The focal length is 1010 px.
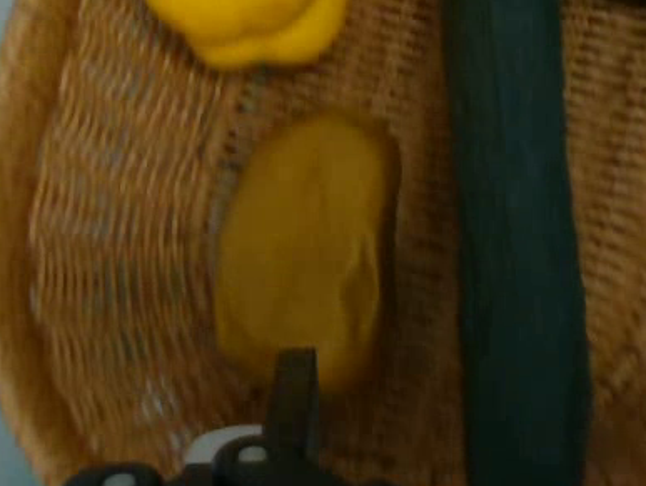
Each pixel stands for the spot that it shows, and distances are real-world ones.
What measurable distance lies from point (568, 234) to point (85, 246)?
16.7 cm

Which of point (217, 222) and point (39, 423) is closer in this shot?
point (39, 423)

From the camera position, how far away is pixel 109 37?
360 mm

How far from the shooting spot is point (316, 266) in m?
0.30

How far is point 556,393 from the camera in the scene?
0.25m

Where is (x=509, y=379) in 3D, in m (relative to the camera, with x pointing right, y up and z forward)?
(0.048, -0.035, 0.254)

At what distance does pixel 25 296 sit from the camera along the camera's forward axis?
33.4 centimetres

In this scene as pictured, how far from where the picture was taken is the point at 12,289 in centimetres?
32.8

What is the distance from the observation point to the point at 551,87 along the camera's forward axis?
0.29 meters

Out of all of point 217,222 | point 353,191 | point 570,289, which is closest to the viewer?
point 570,289

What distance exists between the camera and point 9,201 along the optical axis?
0.33 metres

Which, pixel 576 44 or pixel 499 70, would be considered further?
pixel 576 44

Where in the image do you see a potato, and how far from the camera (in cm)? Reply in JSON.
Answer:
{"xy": [307, 246], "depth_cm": 30.1}

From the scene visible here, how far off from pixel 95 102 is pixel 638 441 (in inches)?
8.36

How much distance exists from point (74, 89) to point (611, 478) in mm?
217

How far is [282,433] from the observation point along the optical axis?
148 mm

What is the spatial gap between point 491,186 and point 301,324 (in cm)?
6.9

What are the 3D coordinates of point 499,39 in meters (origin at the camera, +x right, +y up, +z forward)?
(0.050, 0.058, 0.287)

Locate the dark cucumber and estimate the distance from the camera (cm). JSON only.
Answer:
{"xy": [513, 229], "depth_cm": 26.6}
